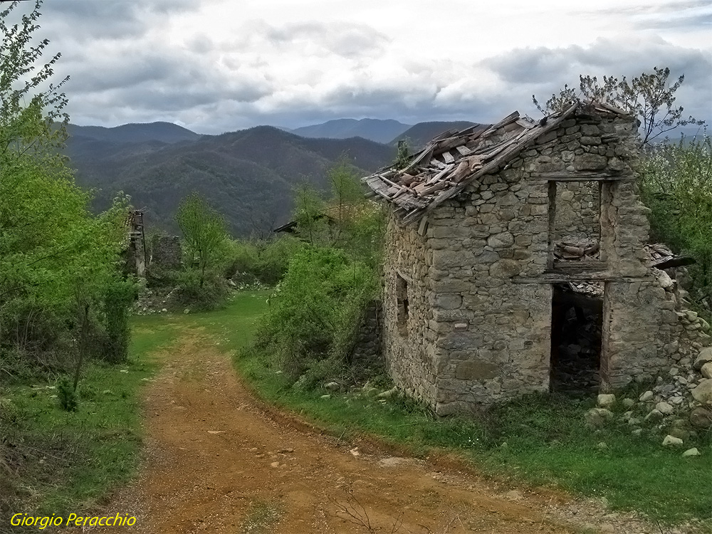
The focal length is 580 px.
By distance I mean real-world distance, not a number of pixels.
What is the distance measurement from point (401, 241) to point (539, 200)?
2.84 meters

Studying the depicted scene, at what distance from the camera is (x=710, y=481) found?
6949 millimetres

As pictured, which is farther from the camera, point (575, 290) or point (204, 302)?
point (204, 302)

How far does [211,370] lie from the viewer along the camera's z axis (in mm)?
16219

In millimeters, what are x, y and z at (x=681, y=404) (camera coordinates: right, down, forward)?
(4788, 2030, 8477)

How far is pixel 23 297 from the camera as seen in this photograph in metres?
13.1

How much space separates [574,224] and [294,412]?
7.15m

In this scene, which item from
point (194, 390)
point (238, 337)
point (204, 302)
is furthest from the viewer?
point (204, 302)

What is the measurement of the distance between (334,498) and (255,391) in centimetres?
592

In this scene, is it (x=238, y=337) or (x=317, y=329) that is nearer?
(x=317, y=329)

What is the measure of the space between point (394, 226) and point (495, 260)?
2.99 m

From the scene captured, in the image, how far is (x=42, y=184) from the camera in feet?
37.5

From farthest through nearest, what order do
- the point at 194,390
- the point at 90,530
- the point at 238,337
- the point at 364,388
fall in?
the point at 238,337 > the point at 194,390 > the point at 364,388 > the point at 90,530

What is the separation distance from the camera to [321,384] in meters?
12.1

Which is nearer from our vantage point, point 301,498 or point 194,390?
point 301,498

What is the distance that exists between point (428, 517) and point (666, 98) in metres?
18.5

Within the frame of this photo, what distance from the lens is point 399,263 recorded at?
1120 cm

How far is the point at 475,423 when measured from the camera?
907cm

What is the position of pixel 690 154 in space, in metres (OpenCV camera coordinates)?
(8.44, -2.84, 14.50)

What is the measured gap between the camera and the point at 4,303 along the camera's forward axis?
1266 cm

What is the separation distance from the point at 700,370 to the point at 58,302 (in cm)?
1201

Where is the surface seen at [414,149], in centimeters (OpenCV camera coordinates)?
(128, -258, 1269)

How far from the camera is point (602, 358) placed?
970 centimetres
